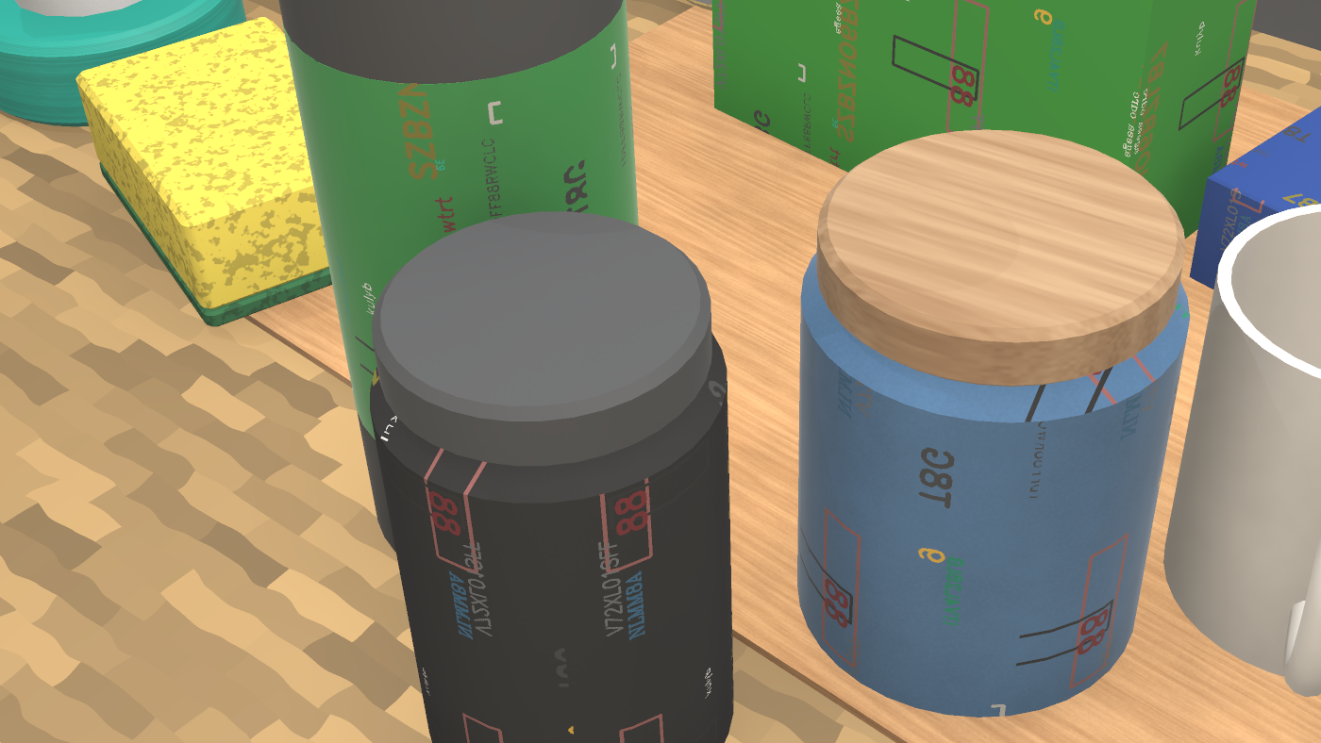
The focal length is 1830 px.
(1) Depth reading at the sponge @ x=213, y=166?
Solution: 56.0cm.
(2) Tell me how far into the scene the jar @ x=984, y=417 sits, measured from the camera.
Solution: 37.0cm.
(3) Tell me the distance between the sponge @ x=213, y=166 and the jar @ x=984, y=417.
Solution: 28.7cm.
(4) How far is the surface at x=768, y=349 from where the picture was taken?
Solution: 54.5cm.
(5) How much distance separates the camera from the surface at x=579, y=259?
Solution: 37.3cm.
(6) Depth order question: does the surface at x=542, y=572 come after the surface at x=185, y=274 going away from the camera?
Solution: No.
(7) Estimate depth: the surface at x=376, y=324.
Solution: 36.0cm.
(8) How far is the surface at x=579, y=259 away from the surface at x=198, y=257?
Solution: 21.2cm.
